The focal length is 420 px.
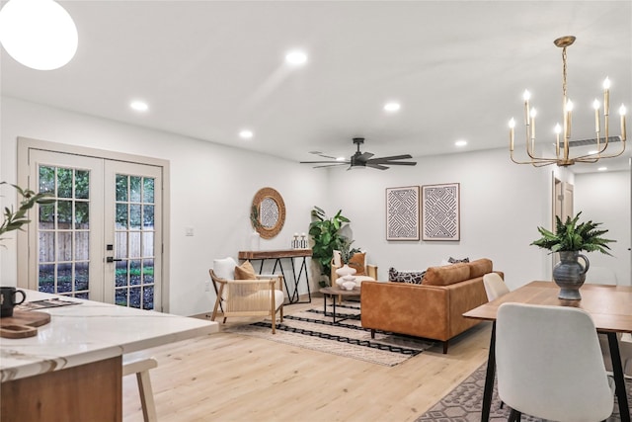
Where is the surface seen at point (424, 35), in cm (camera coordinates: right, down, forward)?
(67, -109, 263)

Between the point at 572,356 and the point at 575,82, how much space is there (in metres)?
2.60

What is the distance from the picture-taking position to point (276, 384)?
128 inches

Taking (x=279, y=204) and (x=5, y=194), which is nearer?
(x=5, y=194)

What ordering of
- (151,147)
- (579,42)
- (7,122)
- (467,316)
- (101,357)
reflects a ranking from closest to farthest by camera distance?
(101,357)
(467,316)
(579,42)
(7,122)
(151,147)

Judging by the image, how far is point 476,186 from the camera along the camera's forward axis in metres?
6.42

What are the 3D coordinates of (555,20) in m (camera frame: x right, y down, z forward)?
(1.37, -1.09, 2.43)

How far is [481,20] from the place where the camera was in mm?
2438

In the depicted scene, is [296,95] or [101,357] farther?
[296,95]

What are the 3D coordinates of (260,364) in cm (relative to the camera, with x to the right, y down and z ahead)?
(-49, 135, 373)

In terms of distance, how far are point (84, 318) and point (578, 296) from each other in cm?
284

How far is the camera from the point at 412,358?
388 centimetres

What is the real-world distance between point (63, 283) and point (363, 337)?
3.13 meters

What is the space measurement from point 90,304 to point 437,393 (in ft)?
7.84

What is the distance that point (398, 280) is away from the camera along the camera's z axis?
4434mm

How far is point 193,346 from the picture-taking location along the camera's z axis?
429cm

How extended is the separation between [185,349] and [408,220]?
417 cm

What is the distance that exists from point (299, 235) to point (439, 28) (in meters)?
4.93

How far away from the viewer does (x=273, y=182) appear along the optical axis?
6855 mm

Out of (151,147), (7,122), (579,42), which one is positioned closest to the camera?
(579,42)

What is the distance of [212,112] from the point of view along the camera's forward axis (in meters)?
4.37

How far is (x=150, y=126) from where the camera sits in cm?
499
